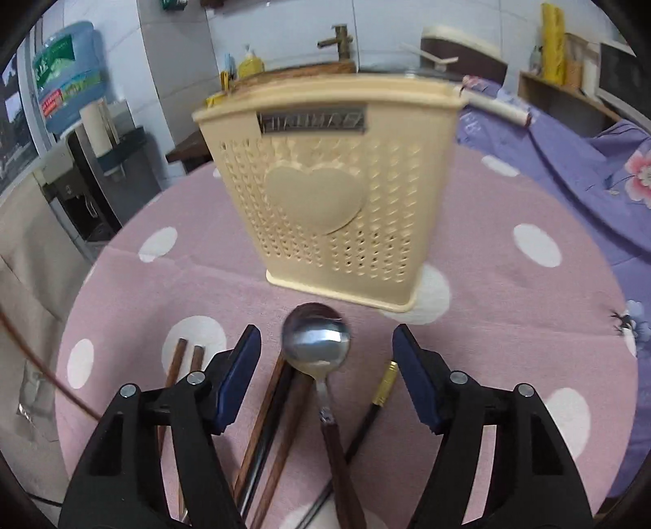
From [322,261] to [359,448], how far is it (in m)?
0.13

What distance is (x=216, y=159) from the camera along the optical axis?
0.436ft

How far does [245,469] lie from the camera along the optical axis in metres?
0.12

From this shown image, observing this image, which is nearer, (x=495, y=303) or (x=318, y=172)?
(x=318, y=172)

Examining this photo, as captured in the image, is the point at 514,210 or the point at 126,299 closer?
the point at 126,299

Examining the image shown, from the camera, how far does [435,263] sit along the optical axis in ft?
0.70

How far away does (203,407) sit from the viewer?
0.06 meters

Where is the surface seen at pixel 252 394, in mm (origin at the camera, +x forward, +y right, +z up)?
(156, -52, -95)

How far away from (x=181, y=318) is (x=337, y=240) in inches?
6.58

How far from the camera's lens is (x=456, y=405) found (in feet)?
0.20

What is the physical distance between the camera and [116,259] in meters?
0.29

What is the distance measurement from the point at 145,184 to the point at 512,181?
1.05 metres

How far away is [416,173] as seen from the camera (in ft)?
0.33

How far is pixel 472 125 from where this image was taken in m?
0.46

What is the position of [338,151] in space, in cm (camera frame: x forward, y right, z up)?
(10.6, 0.6, 5.1)

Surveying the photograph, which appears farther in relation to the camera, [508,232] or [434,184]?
[508,232]

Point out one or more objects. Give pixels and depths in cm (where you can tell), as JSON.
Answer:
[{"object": "spoon", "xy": [319, 340]}, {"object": "pink dotted tablecloth", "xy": [508, 326], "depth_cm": 16.1}]

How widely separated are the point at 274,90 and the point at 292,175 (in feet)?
0.28
